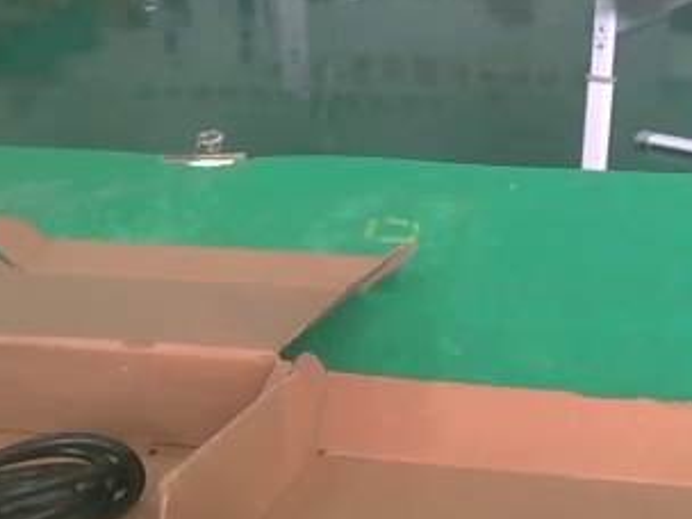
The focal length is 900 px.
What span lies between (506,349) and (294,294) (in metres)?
0.13

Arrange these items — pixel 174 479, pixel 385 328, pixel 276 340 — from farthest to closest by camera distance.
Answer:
pixel 385 328, pixel 276 340, pixel 174 479

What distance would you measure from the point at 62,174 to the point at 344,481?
0.50 m

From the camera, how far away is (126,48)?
3.92 m

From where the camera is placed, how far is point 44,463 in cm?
41.4

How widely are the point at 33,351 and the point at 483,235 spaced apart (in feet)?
1.11

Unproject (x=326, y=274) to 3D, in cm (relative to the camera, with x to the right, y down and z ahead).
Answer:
(-1.2, 1.0, 59.1)

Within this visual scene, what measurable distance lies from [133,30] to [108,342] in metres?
3.98

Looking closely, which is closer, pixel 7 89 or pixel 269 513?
pixel 269 513

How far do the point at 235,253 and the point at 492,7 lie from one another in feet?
13.39

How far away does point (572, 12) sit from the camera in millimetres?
4302

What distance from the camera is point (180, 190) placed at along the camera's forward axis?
0.76 m

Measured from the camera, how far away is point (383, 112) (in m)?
3.10

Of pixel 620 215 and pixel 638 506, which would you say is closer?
pixel 638 506

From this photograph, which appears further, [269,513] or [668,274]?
[668,274]

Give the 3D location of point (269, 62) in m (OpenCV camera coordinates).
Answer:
(-0.292, -0.777, 3.674)

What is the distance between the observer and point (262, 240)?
2.173 ft

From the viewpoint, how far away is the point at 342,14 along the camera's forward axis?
14.355 feet

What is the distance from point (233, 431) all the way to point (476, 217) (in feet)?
1.31

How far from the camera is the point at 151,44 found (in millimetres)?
3982

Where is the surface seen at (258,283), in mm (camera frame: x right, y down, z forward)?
(-55, 16, 587)

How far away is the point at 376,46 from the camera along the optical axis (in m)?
3.84

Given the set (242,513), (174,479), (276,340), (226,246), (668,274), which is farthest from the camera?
(226,246)
